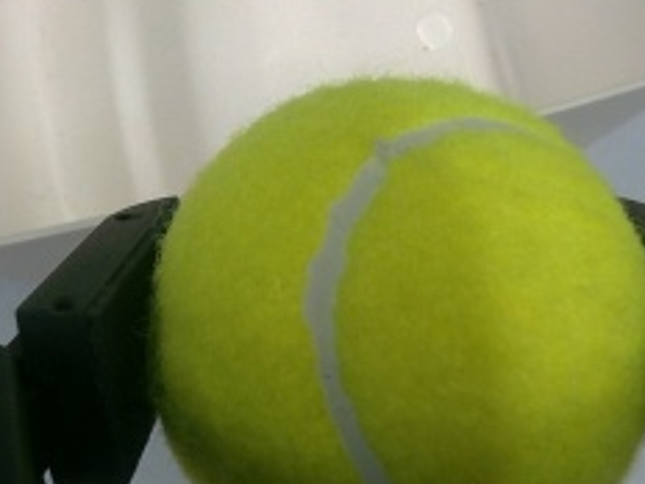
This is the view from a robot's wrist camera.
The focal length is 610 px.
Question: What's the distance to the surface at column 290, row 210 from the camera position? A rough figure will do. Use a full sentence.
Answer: Measured from the camera, the surface at column 290, row 210 is 70 millimetres away.

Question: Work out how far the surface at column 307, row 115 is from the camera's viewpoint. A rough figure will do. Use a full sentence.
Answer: The surface at column 307, row 115 has a depth from the camera of 79 millimetres.

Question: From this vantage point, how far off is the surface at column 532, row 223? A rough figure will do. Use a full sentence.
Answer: From where the picture was taken, the surface at column 532, row 223 is about 69 millimetres away.

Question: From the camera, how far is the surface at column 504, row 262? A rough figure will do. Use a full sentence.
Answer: From where the picture was taken, the surface at column 504, row 262 is about 67 millimetres away.

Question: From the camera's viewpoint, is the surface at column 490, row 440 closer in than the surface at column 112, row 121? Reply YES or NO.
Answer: YES

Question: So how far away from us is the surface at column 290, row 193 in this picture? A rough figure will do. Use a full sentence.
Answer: The surface at column 290, row 193 appears at a camera distance of 71 millimetres.

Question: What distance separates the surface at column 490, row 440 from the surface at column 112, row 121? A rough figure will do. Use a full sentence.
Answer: The actual distance between the surface at column 490, row 440 and the surface at column 112, row 121 is close to 266 millimetres.

